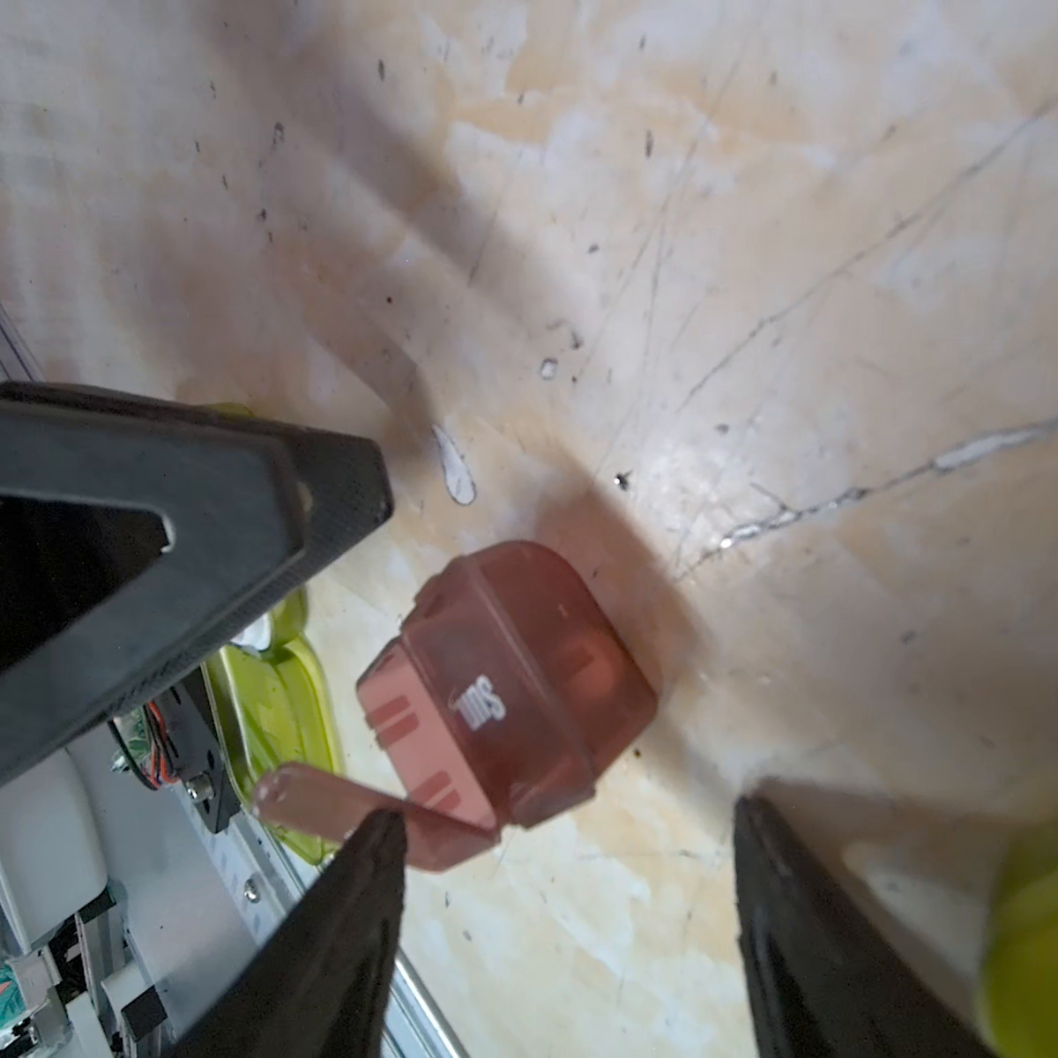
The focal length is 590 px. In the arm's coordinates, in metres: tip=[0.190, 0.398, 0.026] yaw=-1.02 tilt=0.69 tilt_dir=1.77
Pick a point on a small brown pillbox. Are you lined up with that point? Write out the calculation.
Small brown pillbox: at (507, 677)
Where the gripper would land if lowered straight down: (635, 785)
Offset right in the image ~ -0.009 m
Offset up in the image ~ 0.027 m
Image right, in the arm's axes = (cos(yaw), sin(yaw)) = (cos(-1.02), sin(-1.02)) = (0.523, -0.852)
Image up, in the arm's axes = (-sin(yaw), cos(yaw)) = (0.852, 0.523)
Move = offset right * image right + offset up * image up = -0.009 * (0.523, -0.852) + 0.027 * (0.852, 0.523) = (0.018, 0.022) m
Target = tip + move = (0.190, 0.398) + (0.018, 0.022) = (0.208, 0.420) m
Length of the move = sqrt(0.018**2 + 0.022**2) = 0.028 m
Lined up (within 0.02 m)? 0.028 >= 0.02, so no
